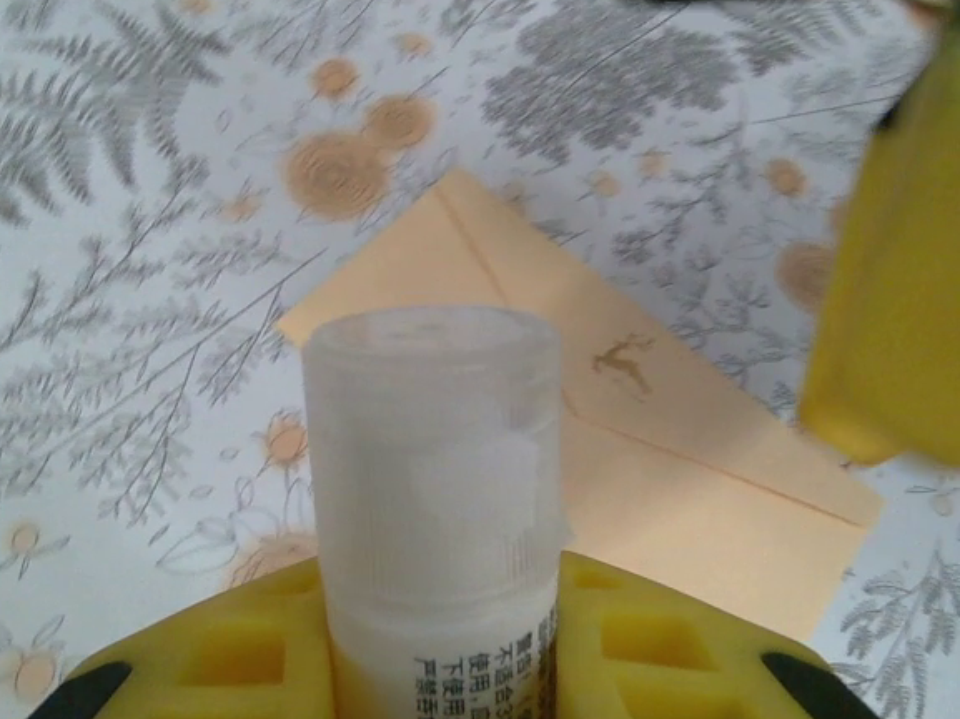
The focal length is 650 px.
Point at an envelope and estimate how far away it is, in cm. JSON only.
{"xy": [696, 493], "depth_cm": 24.2}
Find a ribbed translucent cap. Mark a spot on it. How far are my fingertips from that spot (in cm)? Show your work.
Where the fingertips would meet: at (445, 586), depth ≈ 9.4 cm
Ribbed translucent cap: at (433, 401), depth ≈ 5.2 cm
Forward = object depth - fingertip depth = 5.2 - 9.4 = -4.2 cm
Right of the fingertips ≈ -0.2 cm
Down from the fingertips ≈ -3.0 cm
Total distance = √(forward² + right² + down²) = √((-4.2)² + (-0.2)² + (-3.0)²) = 5.2 cm
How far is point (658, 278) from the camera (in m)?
0.280
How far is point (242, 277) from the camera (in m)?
0.259
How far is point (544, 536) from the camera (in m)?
0.061
